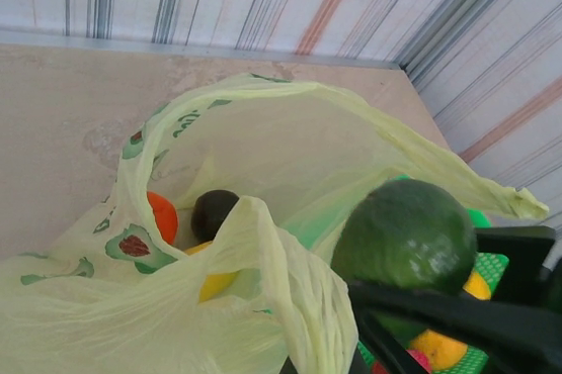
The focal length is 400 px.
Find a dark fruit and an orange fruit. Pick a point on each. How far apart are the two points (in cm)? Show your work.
Dark fruit: at (213, 212), depth ≈ 42.2 cm
Orange fruit: at (164, 216), depth ≈ 38.5 cm
Gap across the image ≈ 3.8 cm
Depth gap = 42.2 − 38.5 = 3.7 cm
Total distance = √(gap across the image² + depth gap²) = √(3.8² + 3.7²) = 5.3 cm
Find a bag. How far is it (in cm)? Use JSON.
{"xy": [301, 154], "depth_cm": 59.8}
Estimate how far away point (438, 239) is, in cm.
15.3
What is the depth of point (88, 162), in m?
0.435
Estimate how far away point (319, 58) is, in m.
0.775
